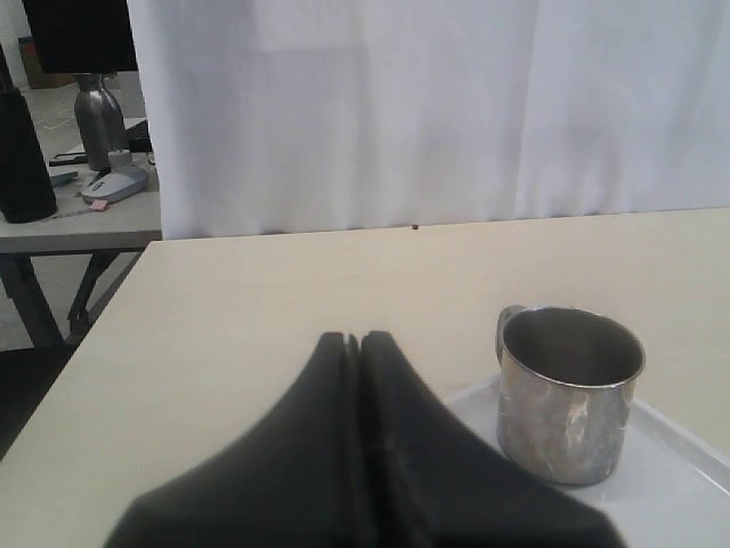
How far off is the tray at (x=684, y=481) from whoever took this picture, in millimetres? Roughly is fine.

353 mm

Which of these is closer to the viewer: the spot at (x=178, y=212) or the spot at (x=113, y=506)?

the spot at (x=113, y=506)

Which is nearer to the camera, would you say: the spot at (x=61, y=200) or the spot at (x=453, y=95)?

the spot at (x=453, y=95)

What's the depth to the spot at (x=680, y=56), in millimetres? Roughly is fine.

615 mm

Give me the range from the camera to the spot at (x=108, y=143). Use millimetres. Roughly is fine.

1082 mm

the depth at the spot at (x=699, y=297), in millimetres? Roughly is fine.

538 mm

